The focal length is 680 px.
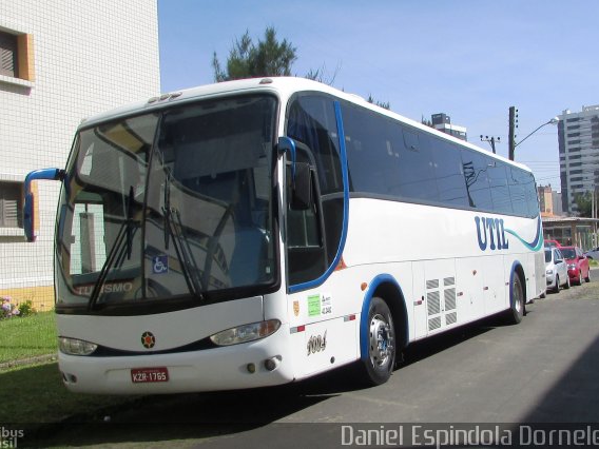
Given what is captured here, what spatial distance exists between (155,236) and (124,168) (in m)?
0.92

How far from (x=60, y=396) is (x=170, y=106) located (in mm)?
3513

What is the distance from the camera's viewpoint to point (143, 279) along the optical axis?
6.40 metres

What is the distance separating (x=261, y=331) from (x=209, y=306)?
0.52 metres

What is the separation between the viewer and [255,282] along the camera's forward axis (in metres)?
6.16

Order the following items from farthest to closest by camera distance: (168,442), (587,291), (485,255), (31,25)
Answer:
(587,291) > (31,25) > (485,255) > (168,442)

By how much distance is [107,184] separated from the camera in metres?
6.96

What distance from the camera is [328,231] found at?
722 centimetres

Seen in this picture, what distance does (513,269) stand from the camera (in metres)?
14.4

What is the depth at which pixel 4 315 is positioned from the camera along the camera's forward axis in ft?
47.2

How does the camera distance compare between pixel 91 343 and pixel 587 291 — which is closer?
pixel 91 343

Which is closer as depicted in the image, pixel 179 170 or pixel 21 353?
pixel 179 170

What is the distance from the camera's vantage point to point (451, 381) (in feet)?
27.4

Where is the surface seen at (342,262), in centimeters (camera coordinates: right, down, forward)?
(46, 42, 739)

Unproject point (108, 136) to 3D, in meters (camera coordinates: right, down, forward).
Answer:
(-2.06, -0.95, 7.25)

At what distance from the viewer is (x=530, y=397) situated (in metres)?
7.28

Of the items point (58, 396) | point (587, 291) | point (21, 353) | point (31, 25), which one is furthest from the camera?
point (587, 291)

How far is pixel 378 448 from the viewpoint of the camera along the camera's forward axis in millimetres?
5715

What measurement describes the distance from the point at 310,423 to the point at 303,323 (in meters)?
1.01

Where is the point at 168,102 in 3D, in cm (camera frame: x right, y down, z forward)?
(-137, -127, 707)

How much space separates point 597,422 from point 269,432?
303 centimetres

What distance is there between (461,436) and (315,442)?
126 centimetres

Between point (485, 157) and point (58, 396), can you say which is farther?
point (485, 157)
